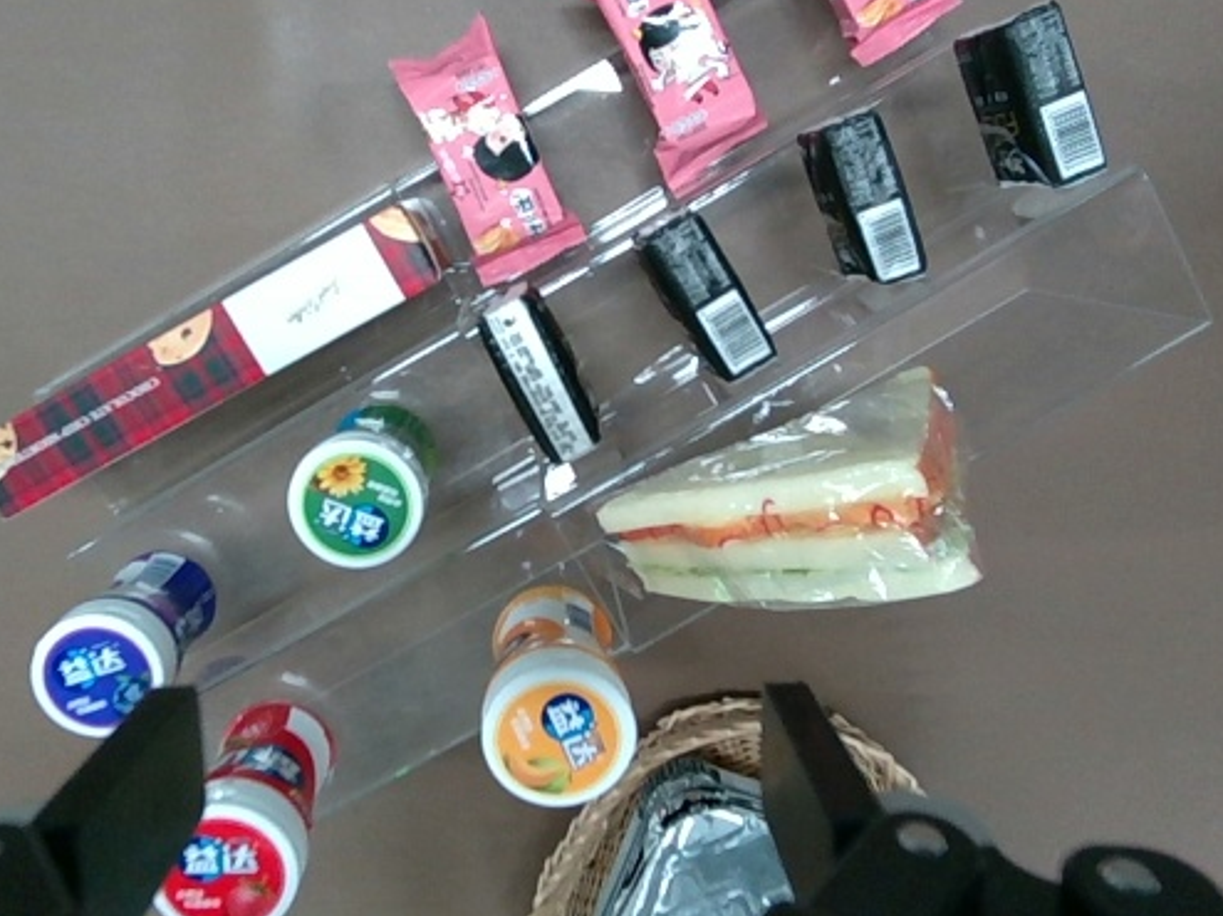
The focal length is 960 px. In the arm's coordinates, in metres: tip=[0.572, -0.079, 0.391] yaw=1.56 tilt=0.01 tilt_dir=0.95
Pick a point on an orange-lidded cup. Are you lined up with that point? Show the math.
Orange-lidded cup: pixel (558, 711)
Going straight down, the gripper lands at: (528, 411)
Gap right in the picture ≈ 0.011 m
Gap up in the picture ≈ -0.092 m
Picture right, in the arm's axes = (cos(yaw), sin(yaw)) = (cos(1.56), sin(1.56)) = (0.011, 1.000)
Picture up, in the arm's axes = (-sin(yaw), cos(yaw)) = (-1.000, 0.011)
Move = gap right × picture right + gap up × picture up = 0.011 × (0.011, 1.000) + (-0.092) × (-1.000, 0.011) = (0.092, 0.010) m
Goal = tip + move = (0.572, -0.079) + (0.092, 0.010) = (0.664, -0.069) m
Length of the move = √(0.092² + 0.010²) = 0.093 m
Lined up (within 0.02 m)? 0.093 ≥ 0.02, so no
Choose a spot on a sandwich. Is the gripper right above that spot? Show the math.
Sandwich: pixel (798, 513)
Going straight down, the gripper lands at: (528, 411)
Gap right in the picture ≈ 0.095 m
Gap up in the picture ≈ -0.024 m
Picture right, in the arm's axes = (cos(yaw), sin(yaw)) = (cos(1.56), sin(1.56)) = (0.011, 1.000)
Picture up, in the arm's axes = (-sin(yaw), cos(yaw)) = (-1.000, 0.011)
Move = gap right × picture right + gap up × picture up = 0.095 × (0.011, 1.000) + (-0.024) × (-1.000, 0.011) = (0.025, 0.095) m
Goal = tip + move = (0.572, -0.079) + (0.025, 0.095) = (0.597, 0.016) m
Length of the move = √(0.025² + 0.095²) = 0.098 m
Lined up (within 0.02 m)? 0.098 ≥ 0.02, so no
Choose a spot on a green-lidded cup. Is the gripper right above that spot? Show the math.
Green-lidded cup: pixel (355, 496)
Going straight down, the gripper lands at: (528, 411)
Gap right in the picture ≈ -0.070 m
Gap up in the picture ≈ -0.029 m
Picture right, in the arm's axes = (cos(yaw), sin(yaw)) = (cos(1.56), sin(1.56)) = (0.011, 1.000)
Picture up, in the arm's axes = (-sin(yaw), cos(yaw)) = (-1.000, 0.011)
Move = gap right × picture right + gap up × picture up = -0.070 × (0.011, 1.000) + (-0.029) × (-1.000, 0.011) = (0.028, -0.070) m
Goal = tip + move = (0.572, -0.079) + (0.028, -0.070) = (0.600, -0.149) m
Length of the move = √(0.028² + (-0.070)²) = 0.075 m
Lined up (within 0.02 m)? 0.075 ≥ 0.02, so no
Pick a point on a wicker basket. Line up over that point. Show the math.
Wicker basket: pixel (602, 885)
Going straight down, the gripper lands at: (528, 411)
Gap right in the picture ≈ 0.033 m
Gap up in the picture ≈ -0.282 m
Picture right, in the arm's axes = (cos(yaw), sin(yaw)) = (cos(1.56), sin(1.56)) = (0.011, 1.000)
Picture up, in the arm's axes = (-sin(yaw), cos(yaw)) = (-1.000, 0.011)
Move = gap right × picture right + gap up × picture up = 0.033 × (0.011, 1.000) + (-0.282) × (-1.000, 0.011) = (0.282, 0.030) m
Goal = tip + move = (0.572, -0.079) + (0.282, 0.030) = (0.854, -0.049) m
Length of the move = √(0.282² + 0.030²) = 0.284 m
Lined up before moving (within 0.02 m)? 0.284 ≥ 0.02, so no
